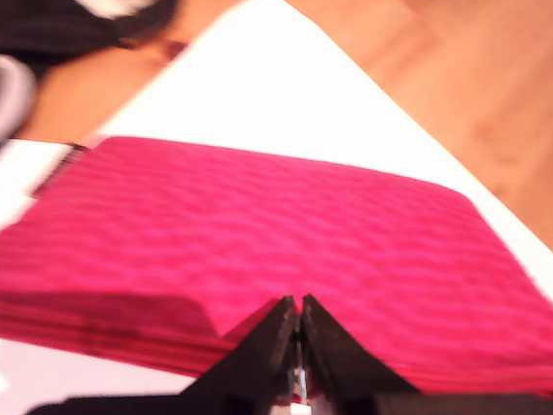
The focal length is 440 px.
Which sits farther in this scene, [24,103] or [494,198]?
[494,198]

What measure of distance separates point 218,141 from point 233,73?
0.04m

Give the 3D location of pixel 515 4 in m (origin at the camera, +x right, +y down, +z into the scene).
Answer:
(0.154, -0.131, 0.283)

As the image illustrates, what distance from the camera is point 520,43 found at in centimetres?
27.9

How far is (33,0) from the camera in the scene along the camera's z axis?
0.24 meters

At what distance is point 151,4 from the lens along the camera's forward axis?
25.0 centimetres

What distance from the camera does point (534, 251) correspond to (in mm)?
257

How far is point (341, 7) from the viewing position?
272 millimetres

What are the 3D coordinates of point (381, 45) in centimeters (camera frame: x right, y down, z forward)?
(6.4, -9.9, 27.0)

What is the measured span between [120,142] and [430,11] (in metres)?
0.20

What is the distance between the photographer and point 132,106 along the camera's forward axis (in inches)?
9.85

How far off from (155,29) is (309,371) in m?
0.22

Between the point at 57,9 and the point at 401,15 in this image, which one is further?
the point at 401,15

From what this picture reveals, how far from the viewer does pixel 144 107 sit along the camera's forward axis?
251 mm

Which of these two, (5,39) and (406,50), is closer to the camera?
(5,39)

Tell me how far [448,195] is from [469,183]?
38 millimetres

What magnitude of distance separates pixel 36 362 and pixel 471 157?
0.26 m

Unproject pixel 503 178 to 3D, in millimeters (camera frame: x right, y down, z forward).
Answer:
(136, -17, 263)

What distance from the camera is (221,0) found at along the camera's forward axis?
0.27 meters

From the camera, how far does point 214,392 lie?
0.262 feet

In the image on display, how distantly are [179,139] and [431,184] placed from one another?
0.14 metres
